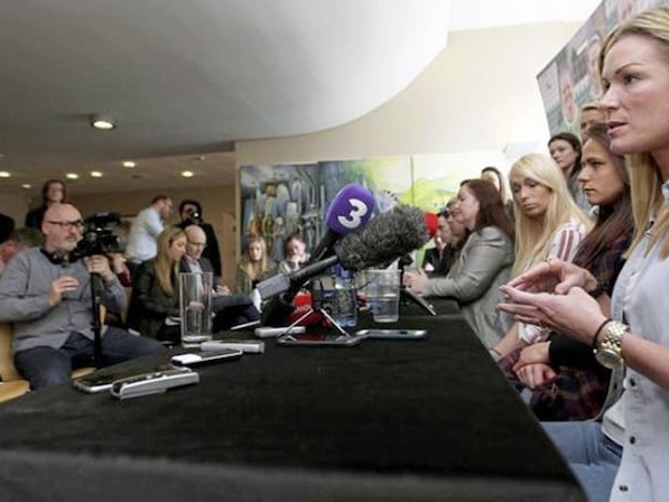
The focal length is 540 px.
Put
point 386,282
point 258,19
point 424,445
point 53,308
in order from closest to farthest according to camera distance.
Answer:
point 424,445 < point 386,282 < point 53,308 < point 258,19

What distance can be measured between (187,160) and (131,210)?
3.90 m

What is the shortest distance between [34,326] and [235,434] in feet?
7.33

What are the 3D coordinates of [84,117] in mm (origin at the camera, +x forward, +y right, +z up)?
(4764, -2181, 1169)

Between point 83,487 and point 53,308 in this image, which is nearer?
point 83,487

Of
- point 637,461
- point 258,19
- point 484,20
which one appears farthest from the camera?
point 484,20

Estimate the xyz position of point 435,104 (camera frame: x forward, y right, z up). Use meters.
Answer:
(5.25, 0.99, 1.43)

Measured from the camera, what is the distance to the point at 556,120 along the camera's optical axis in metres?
3.52

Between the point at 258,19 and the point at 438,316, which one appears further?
the point at 258,19

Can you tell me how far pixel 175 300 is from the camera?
3470 mm

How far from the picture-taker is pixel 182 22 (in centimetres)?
309

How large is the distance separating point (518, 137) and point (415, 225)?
429cm

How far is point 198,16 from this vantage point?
9.94ft

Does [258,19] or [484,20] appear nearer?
[258,19]

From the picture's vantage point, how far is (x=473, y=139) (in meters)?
5.17

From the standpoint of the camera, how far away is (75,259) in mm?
2670

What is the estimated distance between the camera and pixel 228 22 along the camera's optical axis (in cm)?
314

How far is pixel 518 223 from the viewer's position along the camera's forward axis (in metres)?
1.92

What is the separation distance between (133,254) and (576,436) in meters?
4.83

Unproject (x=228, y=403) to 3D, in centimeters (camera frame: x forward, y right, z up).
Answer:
(61, -12, -17)

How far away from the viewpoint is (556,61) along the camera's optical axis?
3.42 metres

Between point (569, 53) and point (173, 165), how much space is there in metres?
6.58

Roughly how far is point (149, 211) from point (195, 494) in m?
5.13
